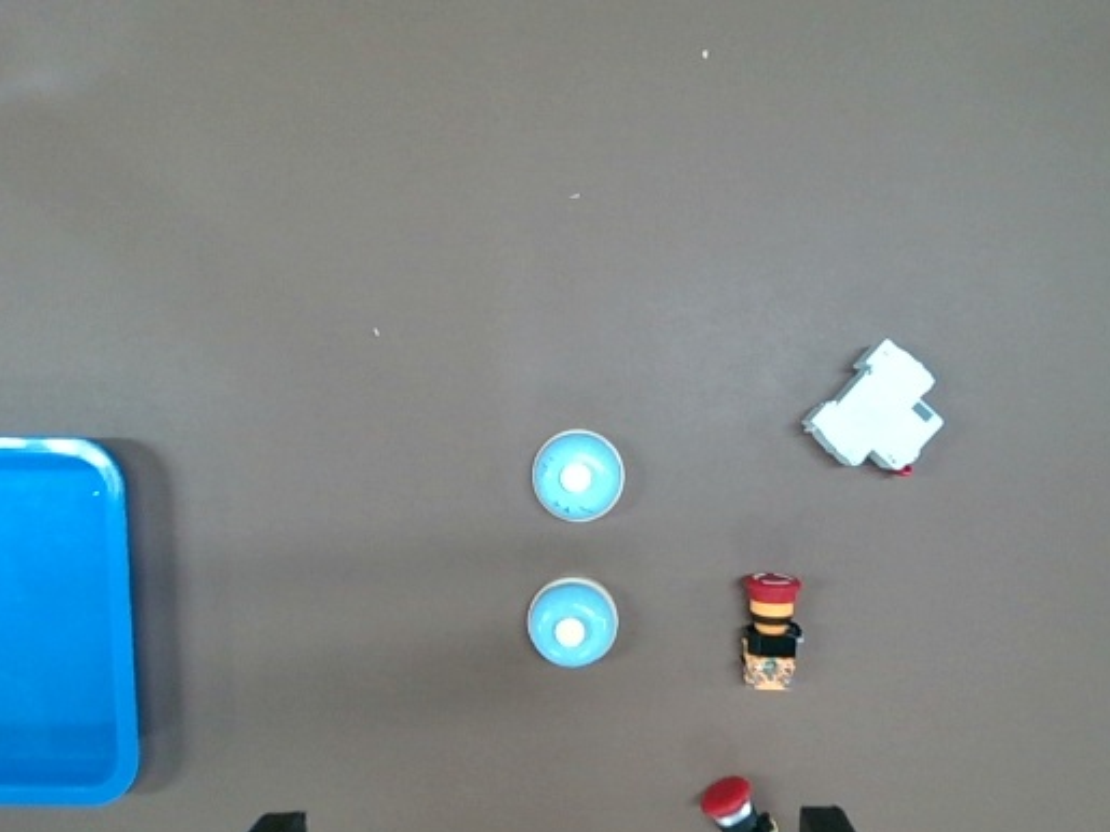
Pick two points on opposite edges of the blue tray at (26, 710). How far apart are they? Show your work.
Physical size ≈ 26.5 cm
Opposite edges: (25, 440), (25, 802)
Apparent size = 802 − 440 = 362 px
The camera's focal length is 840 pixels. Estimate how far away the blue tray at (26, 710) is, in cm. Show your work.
Depth = focal length × physical size ÷ apparent size = 840 × 26.5 ÷ 362 = 61.5 cm
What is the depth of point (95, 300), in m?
0.586
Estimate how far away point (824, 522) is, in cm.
59.0
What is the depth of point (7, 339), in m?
0.589
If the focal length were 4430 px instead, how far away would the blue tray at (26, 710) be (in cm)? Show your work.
Depth = focal length × physical size ÷ apparent size = 4430 × 26.5 ÷ 362 = 324.3 cm
